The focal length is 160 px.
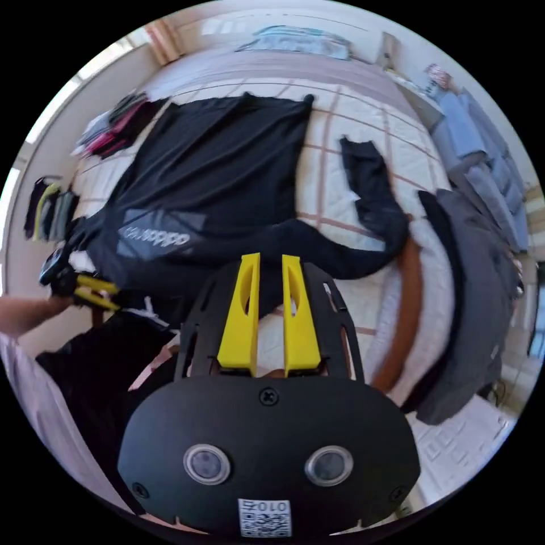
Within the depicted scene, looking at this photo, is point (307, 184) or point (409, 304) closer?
point (409, 304)

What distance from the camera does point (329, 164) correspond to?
0.283 meters

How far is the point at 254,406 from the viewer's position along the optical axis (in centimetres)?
4.2

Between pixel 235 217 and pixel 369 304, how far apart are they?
29.8 centimetres

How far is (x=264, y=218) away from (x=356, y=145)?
0.303 m

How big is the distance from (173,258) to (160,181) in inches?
8.16

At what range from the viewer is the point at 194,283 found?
0.276 m

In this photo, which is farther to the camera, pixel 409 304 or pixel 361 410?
pixel 409 304

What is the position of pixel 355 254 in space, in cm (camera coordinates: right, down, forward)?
(13.6, -3.8, 24.5)

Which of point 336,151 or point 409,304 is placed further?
point 336,151

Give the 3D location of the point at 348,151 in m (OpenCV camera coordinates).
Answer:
(0.172, -0.288, 0.274)

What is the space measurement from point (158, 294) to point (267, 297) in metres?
0.232

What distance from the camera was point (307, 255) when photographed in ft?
0.830

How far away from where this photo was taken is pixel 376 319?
0.264 meters

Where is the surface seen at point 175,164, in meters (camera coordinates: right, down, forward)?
(-0.243, -0.278, 0.289)

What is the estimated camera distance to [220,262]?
0.893 ft

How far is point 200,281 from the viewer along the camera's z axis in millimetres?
274

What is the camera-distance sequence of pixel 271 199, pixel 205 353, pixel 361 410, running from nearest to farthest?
1. pixel 361 410
2. pixel 205 353
3. pixel 271 199

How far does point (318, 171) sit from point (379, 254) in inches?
8.11

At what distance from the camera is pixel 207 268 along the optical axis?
278 millimetres

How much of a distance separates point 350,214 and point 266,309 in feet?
0.789

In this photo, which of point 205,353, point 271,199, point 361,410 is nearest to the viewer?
point 361,410

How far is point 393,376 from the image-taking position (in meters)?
0.180
